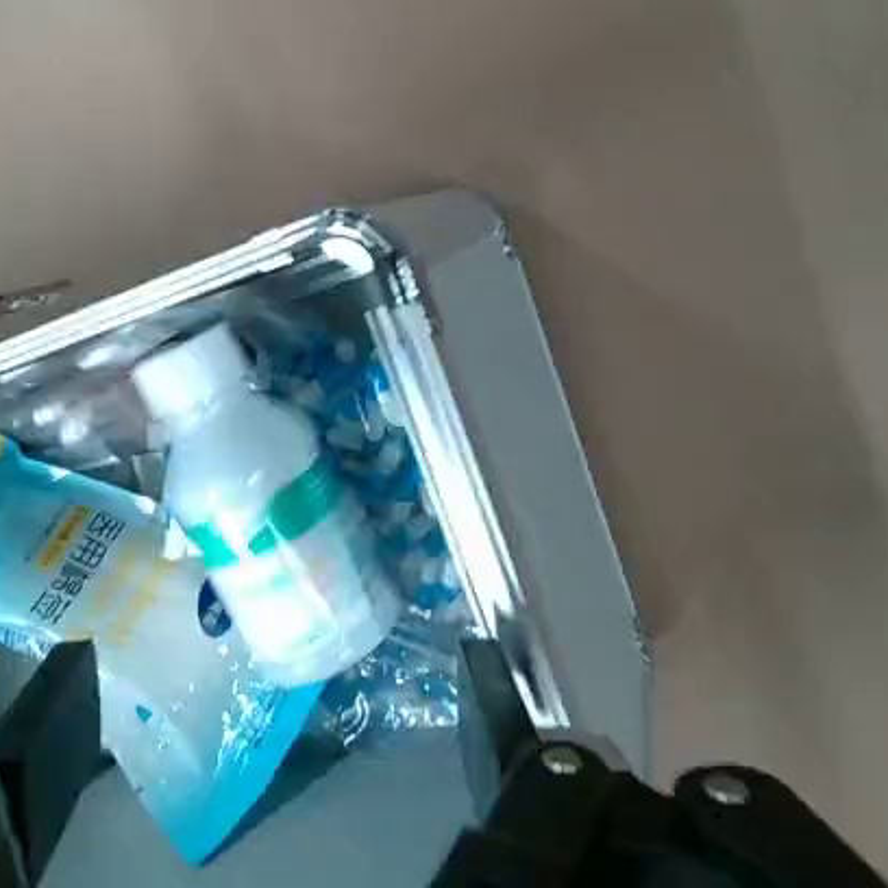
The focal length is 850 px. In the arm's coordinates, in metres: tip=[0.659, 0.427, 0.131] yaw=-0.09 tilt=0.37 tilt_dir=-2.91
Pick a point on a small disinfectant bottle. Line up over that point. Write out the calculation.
Small disinfectant bottle: pixel (262, 529)
Where the gripper would land: (403, 501)
Gap right in the picture: about -0.029 m
Gap up in the picture: about -0.001 m
Picture right, in the arm's axes = (cos(yaw), sin(yaw)) = (cos(-0.09), sin(-0.09)) = (0.996, -0.090)
Picture up, in the arm's axes = (-sin(yaw), cos(yaw)) = (0.090, 0.996)
Move = gap right * picture right + gap up * picture up = -0.029 * (0.996, -0.090) + (-0.001) * (0.090, 0.996) = (-0.029, 0.002) m
Target = tip + move = (0.659, 0.427) + (-0.029, 0.002) = (0.630, 0.429) m
Distance to move = sqrt((-0.029)^2 + 0.002^2) = 0.029 m
Lined up before moving (within 0.02 m)? 0.029 >= 0.02, so no
